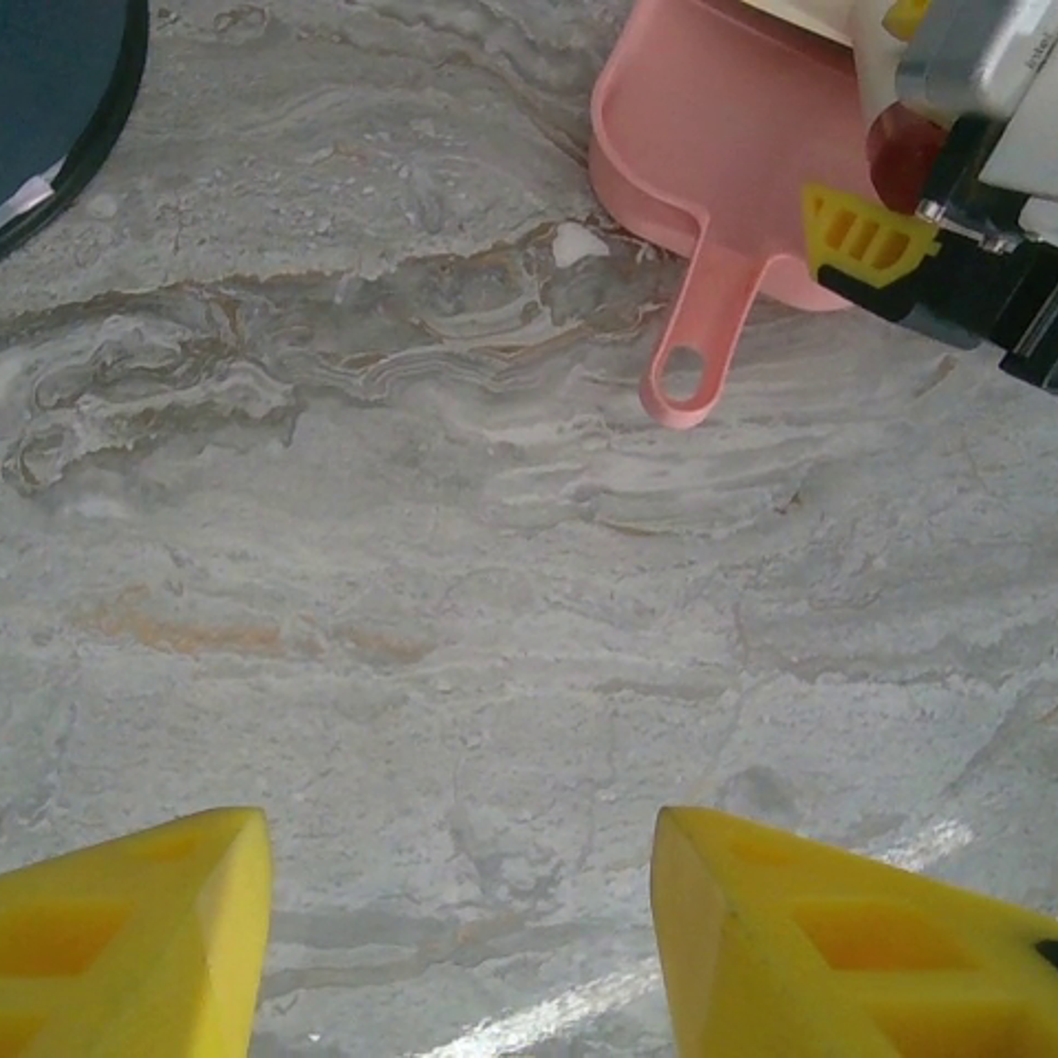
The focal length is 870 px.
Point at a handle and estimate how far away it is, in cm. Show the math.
Location: (719, 285)
Endpoints: (669, 324), (732, 350)
Span in pixels = sqrt((732 - 669)^2 + (350 - 324)^2) = 68 px
Real span ≈ 2.4 cm
Depth = focal length * real span / span in pixels = 870 * 2.4 / 68 = 30.7 cm
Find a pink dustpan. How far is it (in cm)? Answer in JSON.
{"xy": [726, 109], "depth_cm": 34.6}
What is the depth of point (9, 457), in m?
0.304
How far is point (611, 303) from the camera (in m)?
0.330
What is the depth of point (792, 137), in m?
0.346
